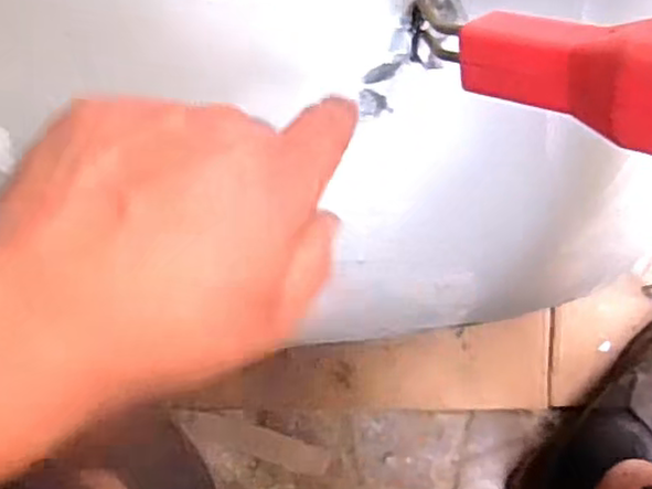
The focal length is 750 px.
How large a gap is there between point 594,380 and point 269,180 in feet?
1.88

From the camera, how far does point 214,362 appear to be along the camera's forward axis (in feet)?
0.83

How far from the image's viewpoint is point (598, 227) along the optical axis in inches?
19.29

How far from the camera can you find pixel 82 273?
0.23 metres

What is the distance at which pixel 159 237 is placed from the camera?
23.8 cm

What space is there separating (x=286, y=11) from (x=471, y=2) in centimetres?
8.8

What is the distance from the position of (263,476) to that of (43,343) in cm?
58.7

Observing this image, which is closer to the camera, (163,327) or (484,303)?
(163,327)

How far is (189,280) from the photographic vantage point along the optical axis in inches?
9.43

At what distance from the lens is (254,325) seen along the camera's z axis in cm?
26.2

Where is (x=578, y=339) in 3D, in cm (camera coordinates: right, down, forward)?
(25.7, 9.6, 72.7)

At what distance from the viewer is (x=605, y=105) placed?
0.27 m

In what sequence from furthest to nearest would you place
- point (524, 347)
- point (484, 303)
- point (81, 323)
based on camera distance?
point (524, 347) → point (484, 303) → point (81, 323)

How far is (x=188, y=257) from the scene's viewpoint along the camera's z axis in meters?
0.24

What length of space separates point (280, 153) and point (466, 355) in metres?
0.52

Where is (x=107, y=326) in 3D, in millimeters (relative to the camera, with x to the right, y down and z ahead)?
(-61, 24, 227)

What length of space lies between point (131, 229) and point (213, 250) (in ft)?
0.08

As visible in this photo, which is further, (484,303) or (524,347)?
(524,347)

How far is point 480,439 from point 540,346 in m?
0.11

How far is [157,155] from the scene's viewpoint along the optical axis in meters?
0.25

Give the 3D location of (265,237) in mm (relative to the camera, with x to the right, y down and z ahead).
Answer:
(-19, -2, 258)

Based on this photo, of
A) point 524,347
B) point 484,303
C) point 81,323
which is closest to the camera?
point 81,323
